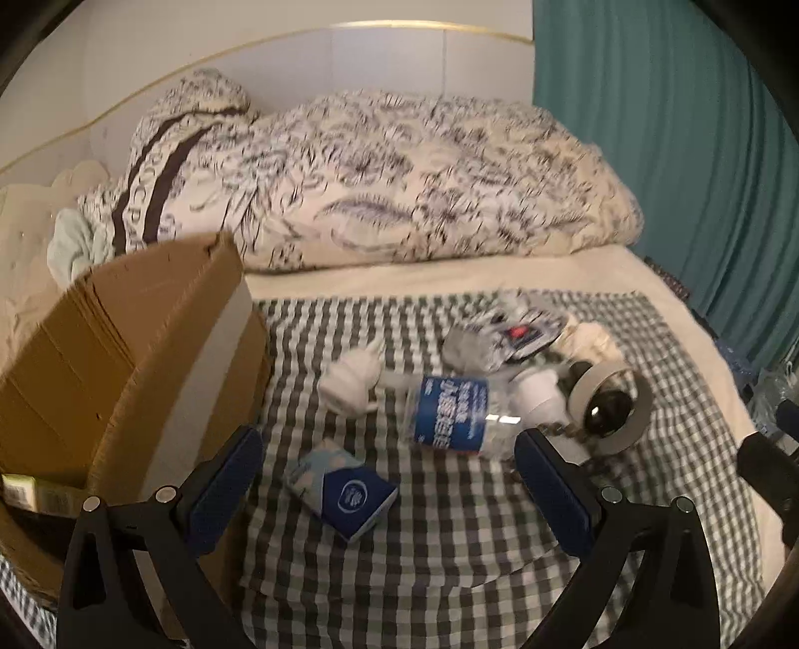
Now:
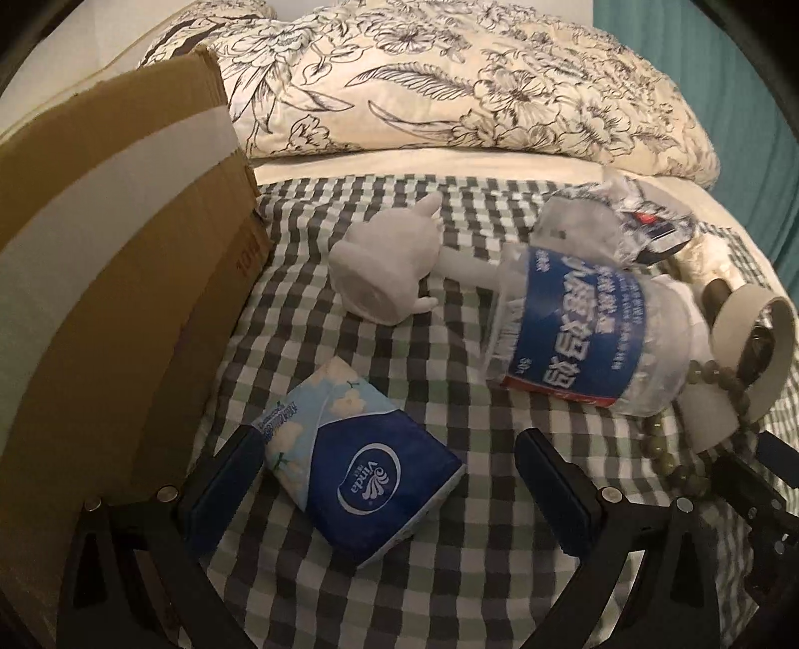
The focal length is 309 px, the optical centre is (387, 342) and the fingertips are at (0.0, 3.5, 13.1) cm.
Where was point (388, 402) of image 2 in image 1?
[356, 460]
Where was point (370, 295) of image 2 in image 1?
[341, 402]
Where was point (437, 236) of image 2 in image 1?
[380, 362]
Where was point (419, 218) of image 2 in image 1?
[368, 356]
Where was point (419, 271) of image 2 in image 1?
[368, 386]
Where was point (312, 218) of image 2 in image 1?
[299, 343]
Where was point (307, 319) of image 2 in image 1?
[304, 415]
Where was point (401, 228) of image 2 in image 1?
[356, 363]
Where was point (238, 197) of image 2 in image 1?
[259, 340]
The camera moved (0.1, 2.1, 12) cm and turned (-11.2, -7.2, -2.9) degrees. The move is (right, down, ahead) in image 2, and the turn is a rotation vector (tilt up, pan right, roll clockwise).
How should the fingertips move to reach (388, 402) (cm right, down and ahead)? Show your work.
Same point in image 1: (356, 460)
Lens distortion: small
Corrected for the turn = (356, 460) rotated by (11.2, 7.2, 2.9) degrees = (392, 394)
Shift in y = 394 - 402 = -8 px, too small to triangulate
Depth ≈ 11.5 cm
Right of the camera = (x - centre x) * depth / focal length = (388 - 387) * 11.5 / 309 = 0.0 cm
Down from the camera = (y - centre y) * depth / focal length = (402 - 342) * 11.5 / 309 = 2.2 cm
From the fingertips = (right, down, depth) - fingertips = (0.0, 2.2, 11.5) - (0.0, 3.5, 13.1) = (0.0, -1.3, -1.6) cm
Is that point where the fingertips would close? maybe
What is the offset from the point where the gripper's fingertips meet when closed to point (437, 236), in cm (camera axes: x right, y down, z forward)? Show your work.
Same point in image 1: (380, 362)
Lens distortion: too large to triangulate
Depth ≈ 15.5 cm
Right of the camera ≈ 2.7 cm
Down from the camera ≈ -5.6 cm
From the fingertips = (right, down, depth) - fingertips = (2.7, -5.6, 15.5) - (0.0, 3.5, 13.1) = (2.7, -9.1, 2.4) cm
Is that point where the fingertips would close? no
